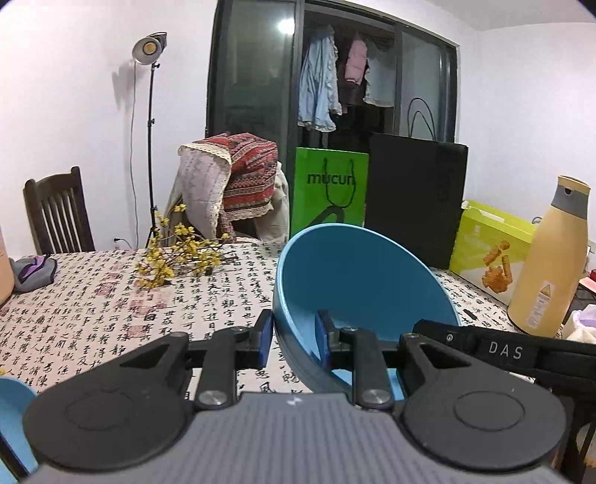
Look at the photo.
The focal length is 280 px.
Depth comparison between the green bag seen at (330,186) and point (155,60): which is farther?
point (155,60)
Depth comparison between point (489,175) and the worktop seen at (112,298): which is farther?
point (489,175)
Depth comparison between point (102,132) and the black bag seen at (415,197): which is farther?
point (102,132)
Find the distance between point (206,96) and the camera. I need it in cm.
174.0 centimetres
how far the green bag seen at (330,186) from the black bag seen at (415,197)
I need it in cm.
22.9 centimetres
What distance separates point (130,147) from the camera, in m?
1.550 metres
